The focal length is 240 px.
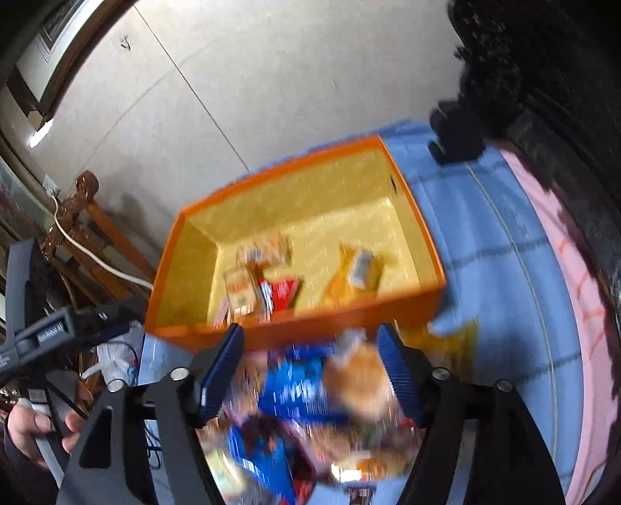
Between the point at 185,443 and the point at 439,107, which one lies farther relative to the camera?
the point at 439,107

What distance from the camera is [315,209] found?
0.378 m

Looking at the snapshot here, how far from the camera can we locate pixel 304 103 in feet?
1.191

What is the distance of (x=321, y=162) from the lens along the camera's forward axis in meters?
0.306

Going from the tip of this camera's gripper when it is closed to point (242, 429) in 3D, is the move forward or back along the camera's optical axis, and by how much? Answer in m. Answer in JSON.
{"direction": "forward", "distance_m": 0.031}

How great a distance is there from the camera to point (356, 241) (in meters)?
0.343

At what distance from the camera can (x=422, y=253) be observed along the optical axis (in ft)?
0.709

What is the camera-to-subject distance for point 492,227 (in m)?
0.266

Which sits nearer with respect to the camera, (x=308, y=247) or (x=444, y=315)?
(x=444, y=315)

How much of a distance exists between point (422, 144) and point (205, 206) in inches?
16.43

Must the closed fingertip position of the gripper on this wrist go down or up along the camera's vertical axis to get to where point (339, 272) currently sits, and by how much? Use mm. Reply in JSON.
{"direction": "up", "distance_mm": 26}

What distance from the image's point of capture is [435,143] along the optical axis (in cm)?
34.7

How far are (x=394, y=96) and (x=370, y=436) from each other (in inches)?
19.70

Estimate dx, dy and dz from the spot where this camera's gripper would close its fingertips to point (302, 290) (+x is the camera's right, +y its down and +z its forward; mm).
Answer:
(-14, 0, 203)

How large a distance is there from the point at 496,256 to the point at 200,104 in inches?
21.73

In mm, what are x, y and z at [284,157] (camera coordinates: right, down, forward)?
(-58, -225, 466)

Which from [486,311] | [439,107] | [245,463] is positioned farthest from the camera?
[439,107]

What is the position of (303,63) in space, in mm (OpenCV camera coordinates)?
(-13, -335, 296)

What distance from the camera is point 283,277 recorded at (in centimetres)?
35.4

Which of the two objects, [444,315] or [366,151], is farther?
[366,151]

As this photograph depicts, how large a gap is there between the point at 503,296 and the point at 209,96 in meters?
0.561

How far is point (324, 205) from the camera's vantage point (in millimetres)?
372

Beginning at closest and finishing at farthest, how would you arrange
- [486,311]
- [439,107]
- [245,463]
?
[245,463]
[486,311]
[439,107]

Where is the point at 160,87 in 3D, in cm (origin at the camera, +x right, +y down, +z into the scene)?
(-28.9, -33.8, 29.1)

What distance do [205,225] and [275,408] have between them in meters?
0.320

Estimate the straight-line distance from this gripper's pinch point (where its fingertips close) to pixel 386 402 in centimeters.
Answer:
7.5

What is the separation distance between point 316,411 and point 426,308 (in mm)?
137
